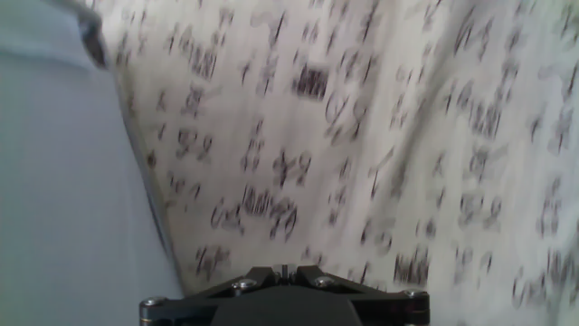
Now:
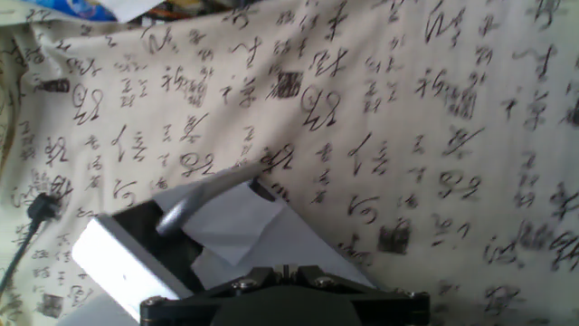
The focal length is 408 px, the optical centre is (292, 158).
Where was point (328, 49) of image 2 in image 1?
out of view
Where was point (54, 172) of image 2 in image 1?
out of view
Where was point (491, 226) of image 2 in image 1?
[220, 188]
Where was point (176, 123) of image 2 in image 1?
out of view
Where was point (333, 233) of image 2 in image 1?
hidden
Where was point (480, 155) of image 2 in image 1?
[215, 116]
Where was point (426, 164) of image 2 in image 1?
[167, 120]
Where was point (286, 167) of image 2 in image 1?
hidden
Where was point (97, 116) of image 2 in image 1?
out of view
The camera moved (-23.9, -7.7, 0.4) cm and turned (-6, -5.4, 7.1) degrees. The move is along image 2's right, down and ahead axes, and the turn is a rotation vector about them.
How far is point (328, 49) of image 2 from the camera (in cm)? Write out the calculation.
Match in image 1: out of view, so can't triangulate
Estimated depth ~ 43.3 cm
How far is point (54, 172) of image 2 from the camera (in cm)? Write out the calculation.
Match in image 1: out of view, so can't triangulate
Estimated depth ~ 52.1 cm
